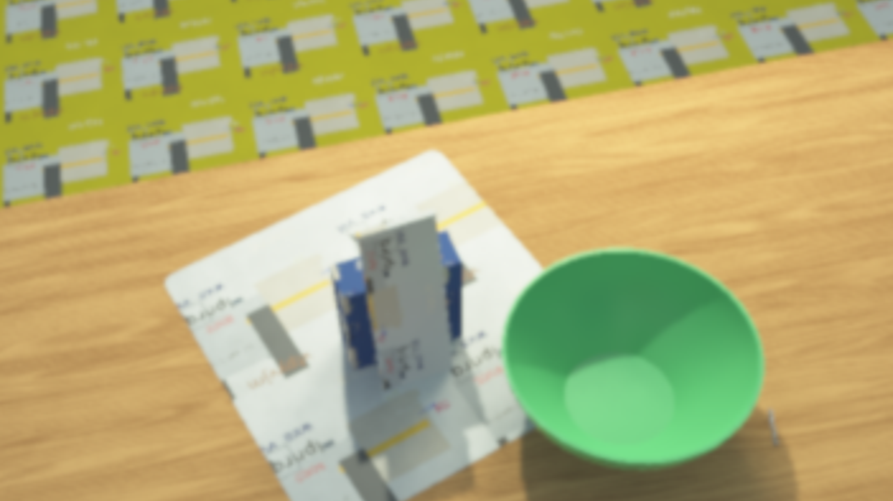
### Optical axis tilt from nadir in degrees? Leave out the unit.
38

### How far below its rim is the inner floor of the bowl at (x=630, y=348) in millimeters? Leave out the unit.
72

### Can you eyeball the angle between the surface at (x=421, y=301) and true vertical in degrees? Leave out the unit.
12

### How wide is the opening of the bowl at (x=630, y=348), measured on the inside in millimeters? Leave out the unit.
186

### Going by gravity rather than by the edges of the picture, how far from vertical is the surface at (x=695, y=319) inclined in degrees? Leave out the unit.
35

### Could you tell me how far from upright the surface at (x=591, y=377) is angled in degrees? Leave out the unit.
90

